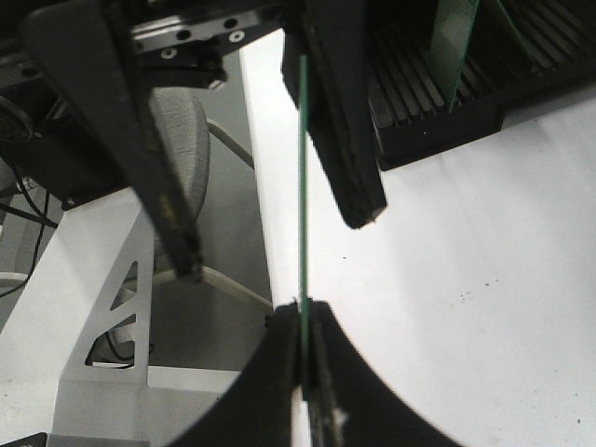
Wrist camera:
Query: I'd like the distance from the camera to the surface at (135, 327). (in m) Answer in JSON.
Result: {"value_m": 0.526}
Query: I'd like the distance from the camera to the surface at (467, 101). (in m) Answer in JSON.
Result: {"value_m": 0.326}
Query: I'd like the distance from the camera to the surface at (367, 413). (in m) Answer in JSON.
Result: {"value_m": 0.068}
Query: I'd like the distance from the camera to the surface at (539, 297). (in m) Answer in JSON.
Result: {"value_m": 0.271}
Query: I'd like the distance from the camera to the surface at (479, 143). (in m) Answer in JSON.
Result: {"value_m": 0.345}
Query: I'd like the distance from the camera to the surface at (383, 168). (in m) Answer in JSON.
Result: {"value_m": 0.361}
